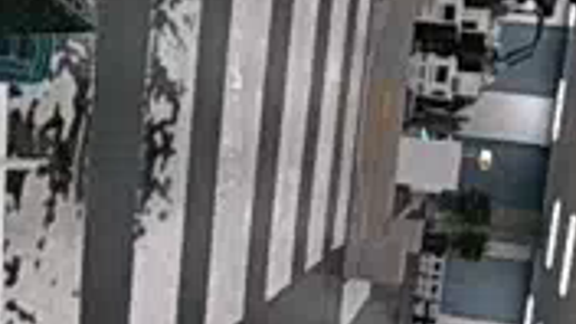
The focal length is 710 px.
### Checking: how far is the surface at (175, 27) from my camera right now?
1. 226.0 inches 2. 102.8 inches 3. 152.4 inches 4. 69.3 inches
2. 102.8 inches

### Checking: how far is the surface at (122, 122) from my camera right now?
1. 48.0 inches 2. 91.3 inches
2. 91.3 inches

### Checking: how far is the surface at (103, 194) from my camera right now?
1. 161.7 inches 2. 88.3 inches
2. 88.3 inches

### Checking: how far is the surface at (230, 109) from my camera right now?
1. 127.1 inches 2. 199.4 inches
1. 127.1 inches

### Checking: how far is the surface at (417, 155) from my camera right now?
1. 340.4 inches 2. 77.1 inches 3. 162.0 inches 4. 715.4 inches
1. 340.4 inches

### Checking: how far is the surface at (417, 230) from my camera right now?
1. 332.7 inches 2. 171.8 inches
1. 332.7 inches

